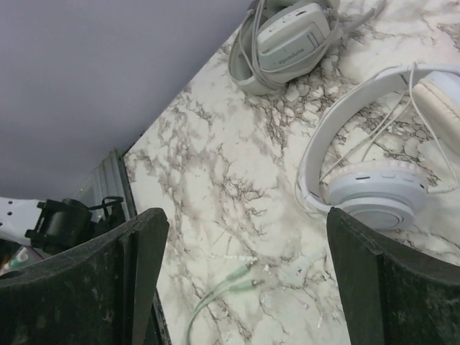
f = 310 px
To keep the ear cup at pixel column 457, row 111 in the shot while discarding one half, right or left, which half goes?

Left

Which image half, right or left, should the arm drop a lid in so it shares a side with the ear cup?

Right

